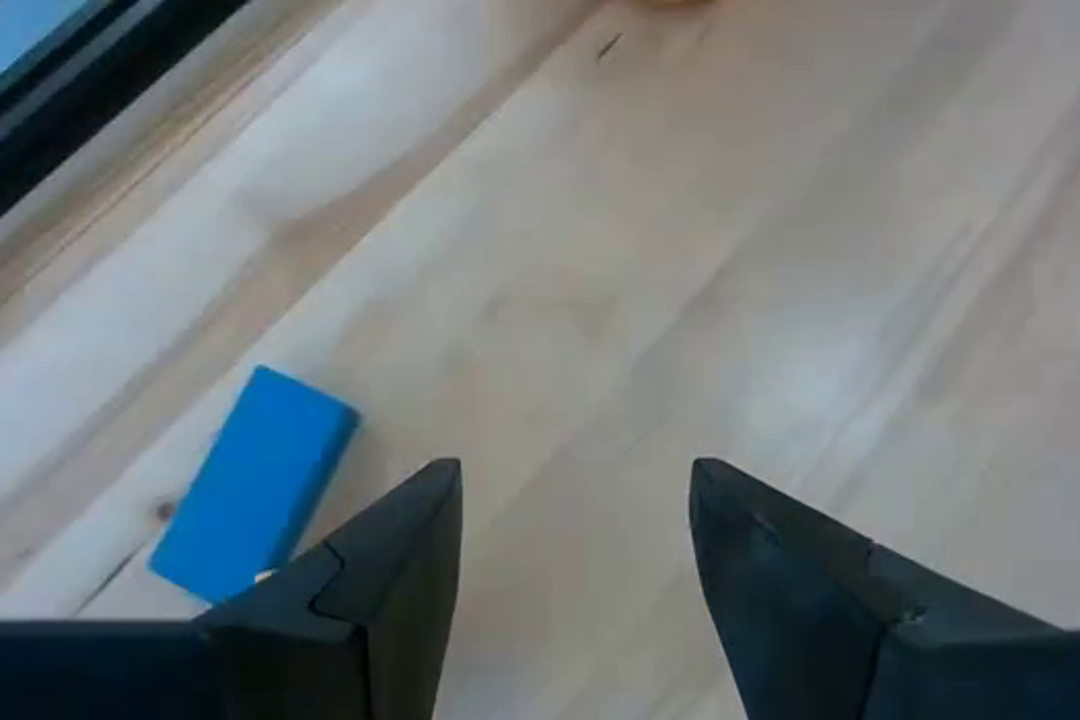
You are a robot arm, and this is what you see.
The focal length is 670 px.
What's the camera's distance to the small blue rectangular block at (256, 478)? 17.7 centimetres
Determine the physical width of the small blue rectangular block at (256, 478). 3.1 centimetres
